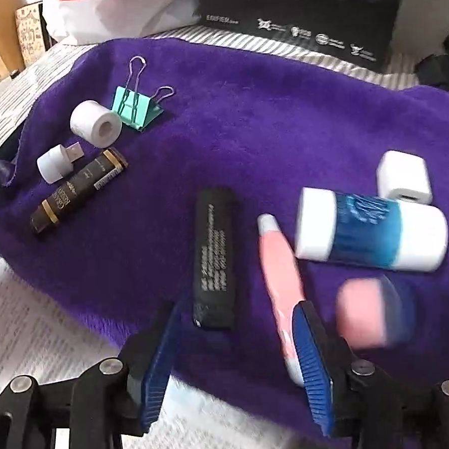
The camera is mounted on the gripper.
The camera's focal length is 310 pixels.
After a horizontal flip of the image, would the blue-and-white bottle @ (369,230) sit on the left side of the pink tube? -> yes
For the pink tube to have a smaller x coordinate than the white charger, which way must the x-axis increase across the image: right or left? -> right
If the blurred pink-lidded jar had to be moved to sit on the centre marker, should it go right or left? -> left
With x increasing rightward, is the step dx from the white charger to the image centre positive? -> no
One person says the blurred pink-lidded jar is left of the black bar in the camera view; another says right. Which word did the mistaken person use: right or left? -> left
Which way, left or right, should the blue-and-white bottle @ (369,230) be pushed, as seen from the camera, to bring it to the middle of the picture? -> left
